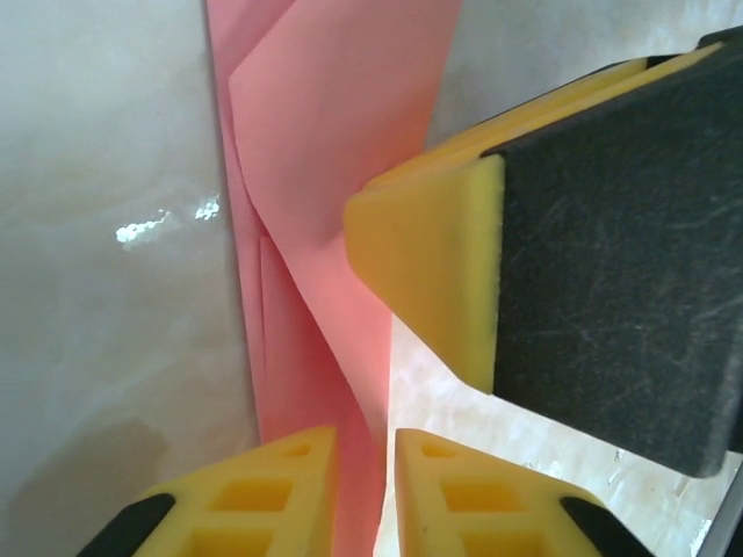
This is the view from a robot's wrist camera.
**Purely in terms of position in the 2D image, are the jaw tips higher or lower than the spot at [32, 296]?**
lower

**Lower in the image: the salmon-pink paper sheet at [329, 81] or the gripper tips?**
the gripper tips

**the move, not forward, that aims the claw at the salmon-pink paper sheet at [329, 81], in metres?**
0.01 m left; 0.07 m up

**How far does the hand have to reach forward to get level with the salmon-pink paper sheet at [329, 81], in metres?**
0.04 m

